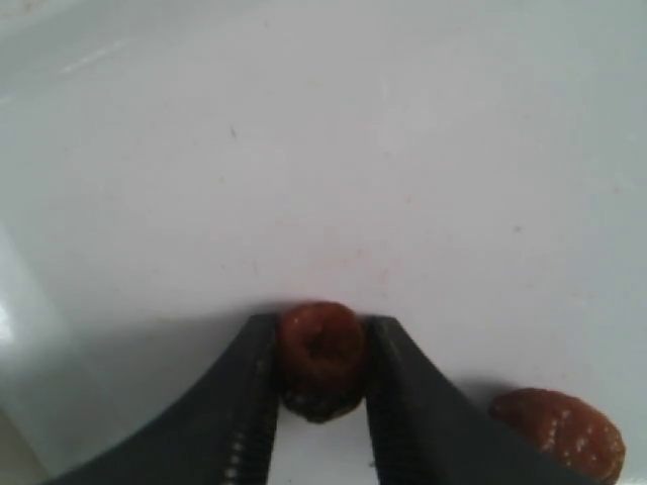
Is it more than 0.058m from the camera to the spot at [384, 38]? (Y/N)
Y

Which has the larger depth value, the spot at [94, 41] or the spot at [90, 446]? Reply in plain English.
The spot at [90, 446], I'd say.

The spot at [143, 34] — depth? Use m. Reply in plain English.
Approximately 0.10m.

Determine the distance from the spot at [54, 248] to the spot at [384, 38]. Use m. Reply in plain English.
0.08m

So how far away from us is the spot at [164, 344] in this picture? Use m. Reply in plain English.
It's 0.12m away.

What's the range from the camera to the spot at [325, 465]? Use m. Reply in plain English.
0.13m or so.

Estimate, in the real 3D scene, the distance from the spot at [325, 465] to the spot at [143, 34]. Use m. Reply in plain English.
Somewhere around 0.11m.

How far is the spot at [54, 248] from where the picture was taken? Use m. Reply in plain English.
Roughly 0.11m.

